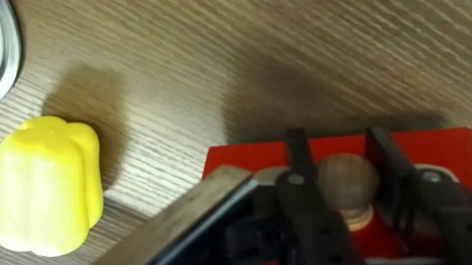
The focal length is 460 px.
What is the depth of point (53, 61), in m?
0.210
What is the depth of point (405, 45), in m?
0.194
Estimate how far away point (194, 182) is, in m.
0.240
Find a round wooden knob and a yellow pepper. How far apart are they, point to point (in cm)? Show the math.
Round wooden knob: pixel (347, 170), depth ≈ 16.3 cm
Yellow pepper: pixel (49, 192), depth ≈ 19.9 cm
Difference across the image ≈ 12.5 cm
Depth difference = 19.9 - 16.3 = 3.6 cm
Total distance = sqrt(difference across the image^2 + depth difference^2) = sqrt(12.5^2 + 3.6^2) = 13.0 cm
